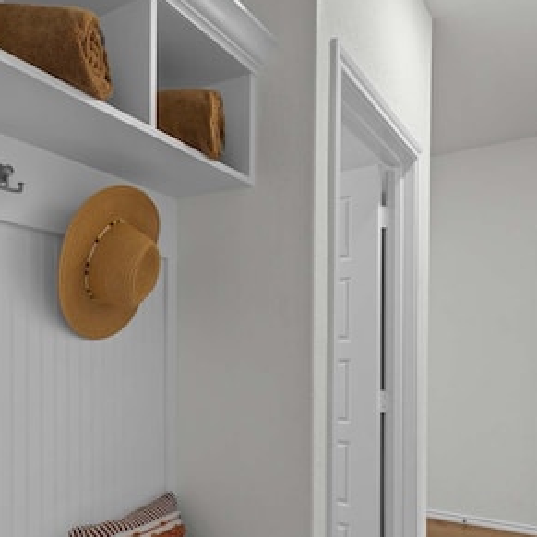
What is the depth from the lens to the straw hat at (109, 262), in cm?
130.8
